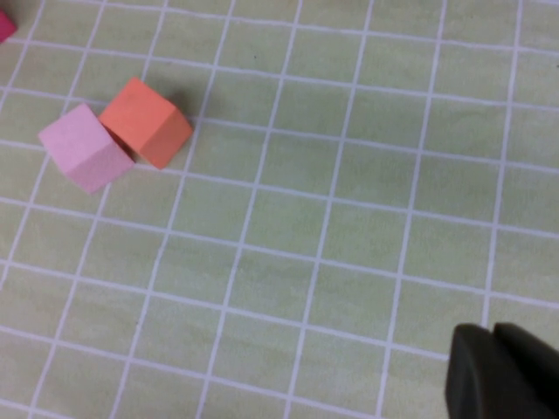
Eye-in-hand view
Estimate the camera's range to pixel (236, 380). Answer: 0.314m
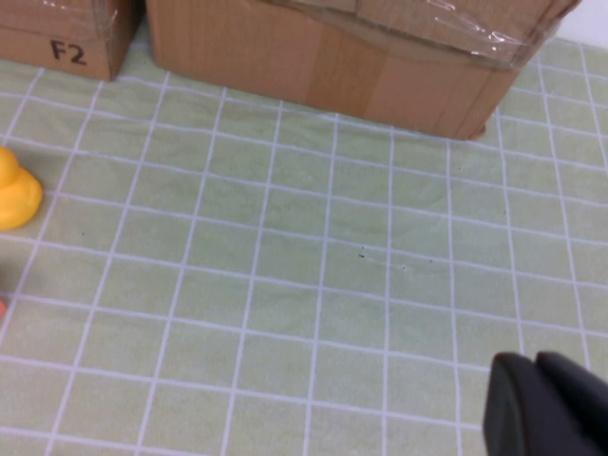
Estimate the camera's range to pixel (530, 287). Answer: 0.444m
